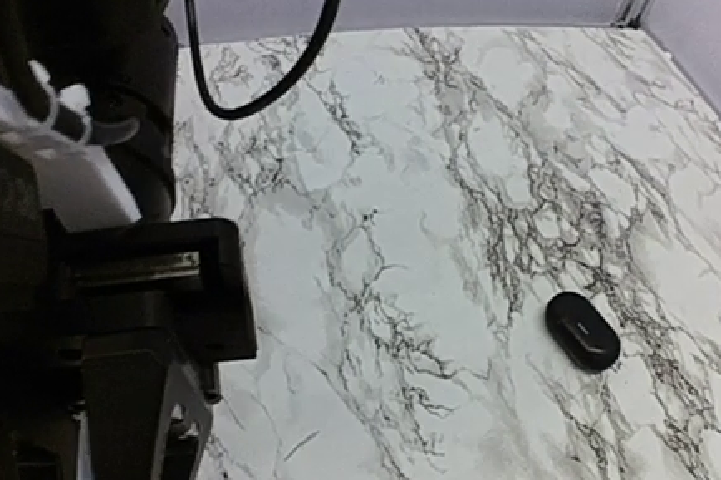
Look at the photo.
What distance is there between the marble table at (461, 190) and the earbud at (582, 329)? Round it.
16cm.

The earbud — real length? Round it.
7cm.

